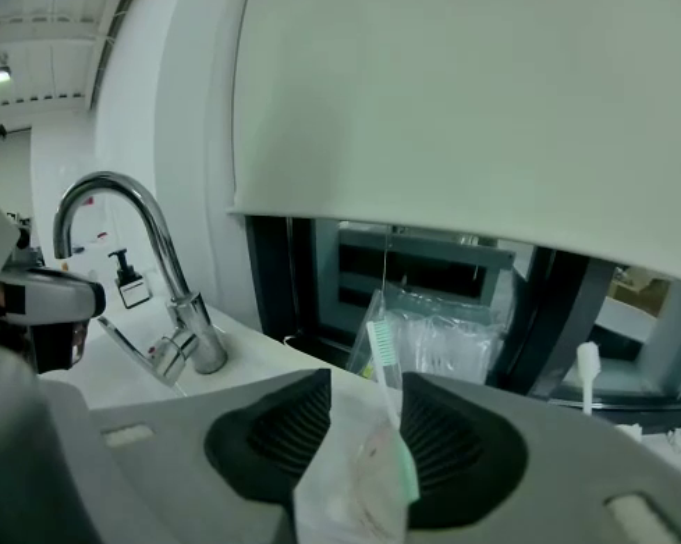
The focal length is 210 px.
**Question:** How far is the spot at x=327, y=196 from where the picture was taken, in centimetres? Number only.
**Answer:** 35.9

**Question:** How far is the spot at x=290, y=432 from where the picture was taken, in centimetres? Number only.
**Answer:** 7.0

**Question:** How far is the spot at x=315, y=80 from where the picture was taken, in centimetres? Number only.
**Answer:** 29.7

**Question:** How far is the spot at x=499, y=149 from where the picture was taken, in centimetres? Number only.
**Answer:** 20.7

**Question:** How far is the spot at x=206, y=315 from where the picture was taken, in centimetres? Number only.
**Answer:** 24.3

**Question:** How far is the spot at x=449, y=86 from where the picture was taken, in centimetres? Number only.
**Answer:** 20.9

